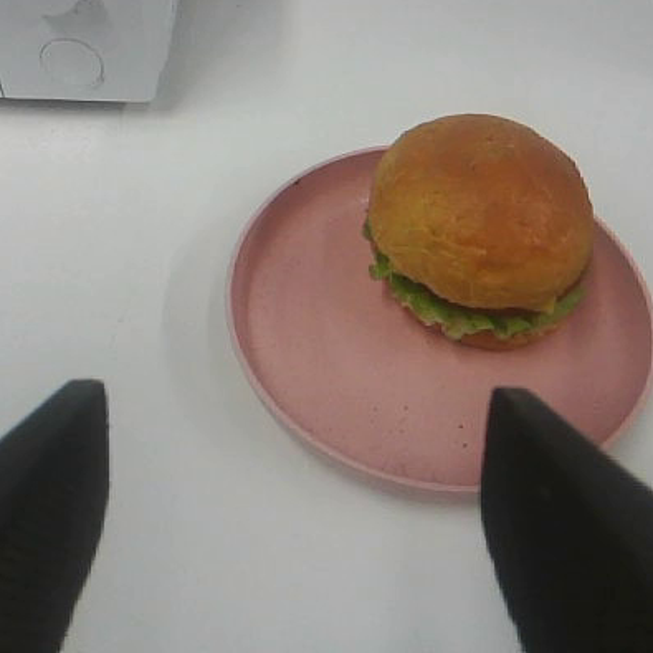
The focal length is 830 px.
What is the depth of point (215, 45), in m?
0.573
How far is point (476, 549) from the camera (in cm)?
35.0
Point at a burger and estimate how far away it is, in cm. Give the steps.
Pixel: (483, 228)
Opposite edges: (459, 341), (498, 118)
Size in the image = sqrt((498 - 459)^2 + (341 - 118)^2) = 226 px
Physical size ≈ 10.5 cm
Depth = focal length * physical size / size in the image = 830 * 10.5 / 226 = 38.6 cm
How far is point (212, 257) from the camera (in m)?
0.455
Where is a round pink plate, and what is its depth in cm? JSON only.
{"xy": [319, 331], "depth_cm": 40.5}
